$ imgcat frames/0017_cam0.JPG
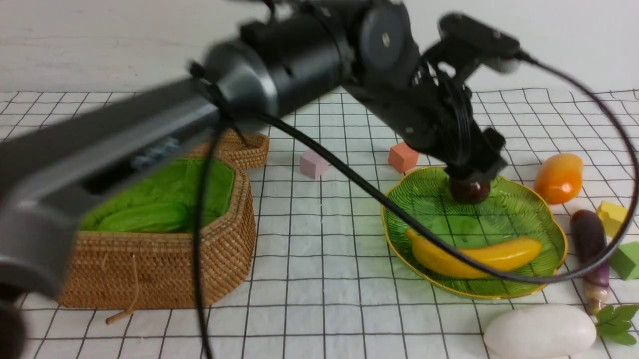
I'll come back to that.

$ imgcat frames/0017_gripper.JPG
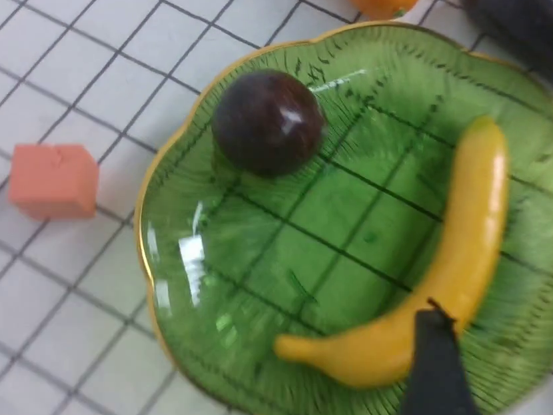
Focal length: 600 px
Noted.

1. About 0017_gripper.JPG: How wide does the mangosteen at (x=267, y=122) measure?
roughly 5.6 cm
